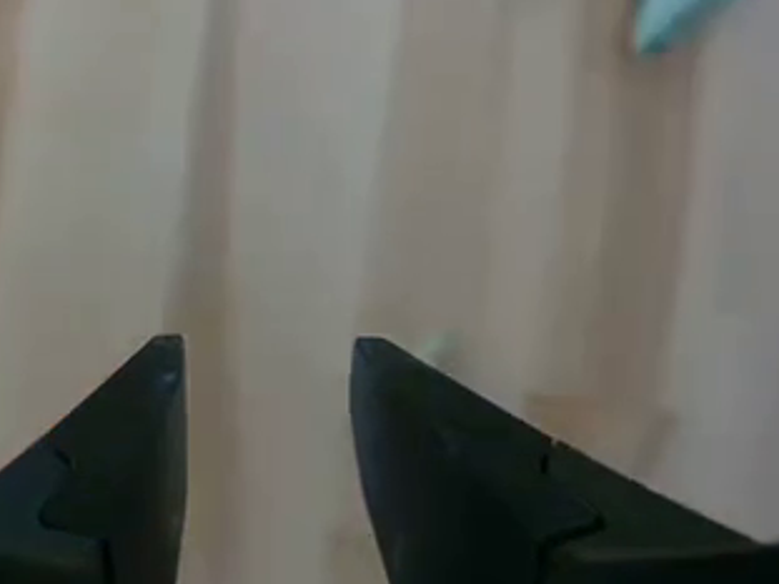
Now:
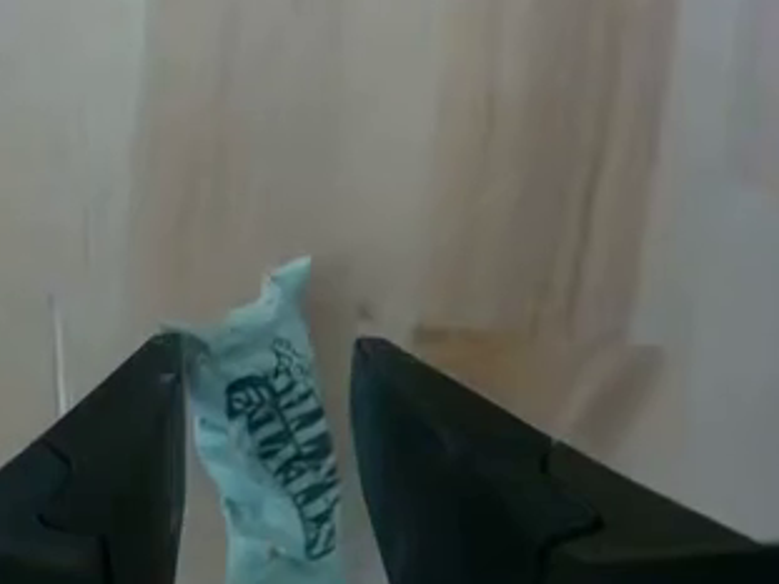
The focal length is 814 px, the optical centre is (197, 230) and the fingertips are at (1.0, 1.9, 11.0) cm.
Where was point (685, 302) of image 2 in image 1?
[692, 386]
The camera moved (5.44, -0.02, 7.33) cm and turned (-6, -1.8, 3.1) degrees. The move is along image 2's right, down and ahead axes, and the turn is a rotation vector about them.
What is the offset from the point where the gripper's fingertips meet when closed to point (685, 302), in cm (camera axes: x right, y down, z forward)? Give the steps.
Same point in image 1: (692, 386)
Lens distortion: too large to triangulate
Depth ≈ 12.3 cm
Right of the camera = (x - centre x) * depth / focal length = (685 - 197) * 12.3 / 814 = 7.4 cm
Down from the camera = (y - centre y) * depth / focal length = (302 - 230) * 12.3 / 814 = 1.1 cm
Offset = (right, down, depth) - fingertips = (7.4, 1.1, 12.3) - (1.0, 1.9, 11.0) = (6.4, -0.8, 1.3) cm
Would closing now pinch that exact spot? no
